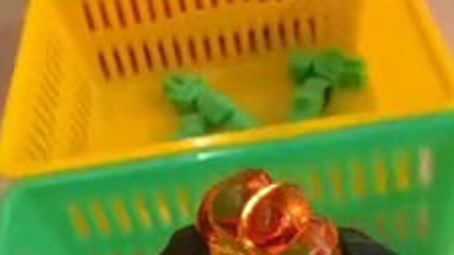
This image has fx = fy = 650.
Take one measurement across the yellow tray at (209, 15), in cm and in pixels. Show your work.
True size ≈ 15.1 cm
Opposite edges: (13, 85), (429, 14)
Size in pixels = √((429 − 13)² + (85 − 14)²) = 422 px
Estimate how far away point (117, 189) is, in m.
0.204
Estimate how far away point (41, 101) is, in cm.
25.0
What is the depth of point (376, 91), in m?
0.274
